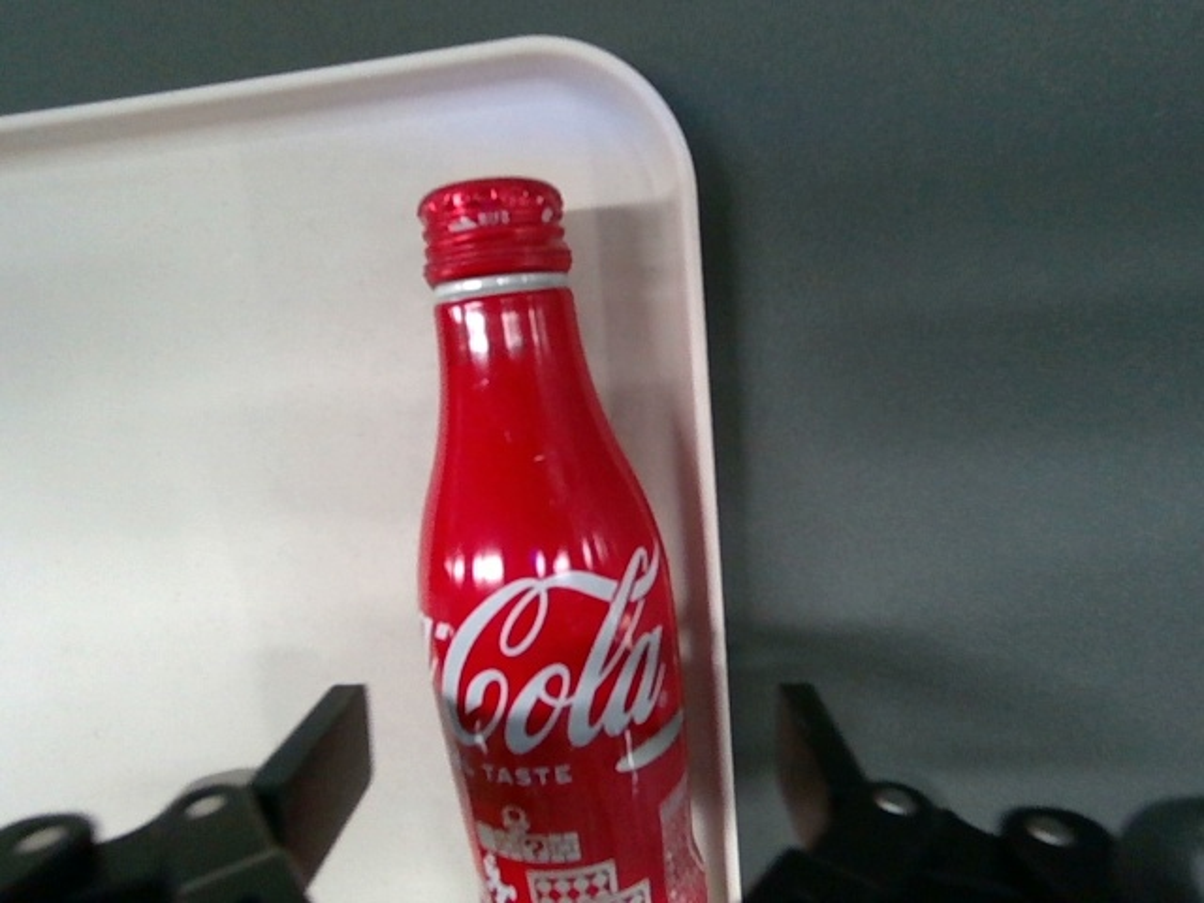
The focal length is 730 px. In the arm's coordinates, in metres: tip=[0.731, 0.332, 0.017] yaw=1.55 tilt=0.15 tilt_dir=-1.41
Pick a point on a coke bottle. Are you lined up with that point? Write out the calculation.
Coke bottle: at (546, 621)
Going straight down, the gripper lands at: (565, 701)
Error right in the image ≈ 0.000 m
Error up in the image ≈ 0.025 m
Image right, in the arm's axes = (cos(yaw), sin(yaw)) = (cos(1.55), sin(1.55)) = (0.021, 1.000)
Image up, in the arm's axes = (-sin(yaw), cos(yaw)) = (-1.000, 0.021)
Move = error right * image right + error up * image up = 0.000 * (0.021, 1.000) + 0.025 * (-1.000, 0.021) = (-0.025, 0.001) m
Target = tip + move = (0.731, 0.332) + (-0.025, 0.001) = (0.706, 0.333) m
Length of the move = sqrt((-0.025)^2 + 0.001^2) = 0.025 m
Lined up (within 0.02 m)? 0.025 >= 0.02, so no
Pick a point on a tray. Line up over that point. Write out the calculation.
Tray: at (226, 377)
Going straight down, the gripper lands at: (565, 701)
Error right in the image ≈ -0.093 m
Error up in the image ≈ 0.069 m
Image right, in the arm's axes = (cos(yaw), sin(yaw)) = (cos(1.55), sin(1.55)) = (0.021, 1.000)
Image up, in the arm's axes = (-sin(yaw), cos(yaw)) = (-1.000, 0.021)
Move = error right * image right + error up * image up = -0.093 * (0.021, 1.000) + 0.069 * (-1.000, 0.021) = (-0.071, -0.092) m
Target = tip + move = (0.731, 0.332) + (-0.071, -0.092) = (0.660, 0.240) m
Length of the move = sqrt((-0.071)^2 + (-0.092)^2) = 0.116 m
Lined up before the move (within 0.02 m)? 0.116 >= 0.02, so no
